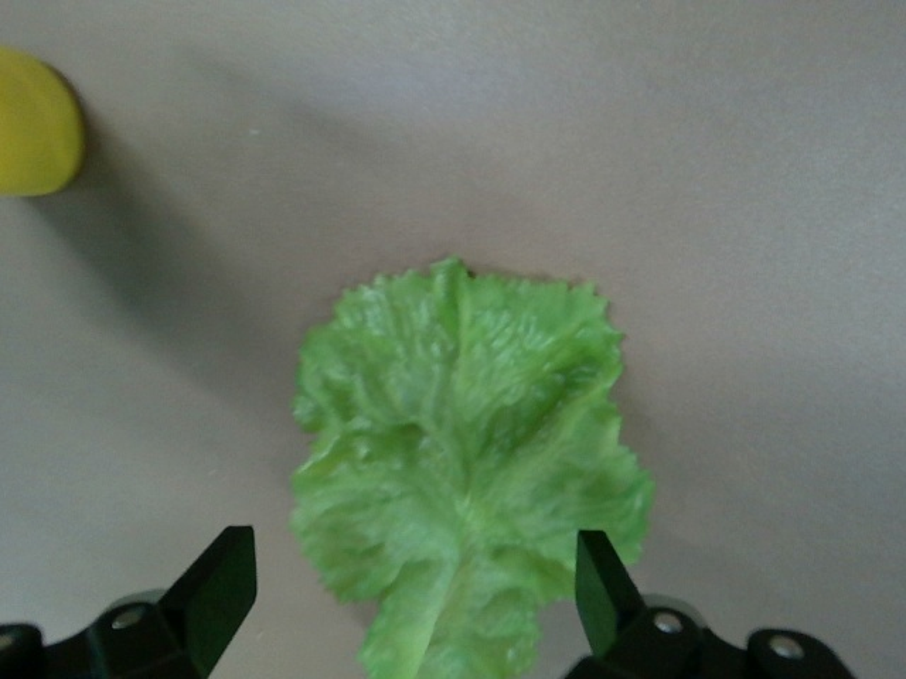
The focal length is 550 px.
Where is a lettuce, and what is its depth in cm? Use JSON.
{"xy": [467, 449], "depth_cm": 17.2}
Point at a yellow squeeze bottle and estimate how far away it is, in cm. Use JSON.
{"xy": [43, 130], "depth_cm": 17.3}
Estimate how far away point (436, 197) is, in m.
0.166
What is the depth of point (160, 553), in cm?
23.4
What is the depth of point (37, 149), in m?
0.173
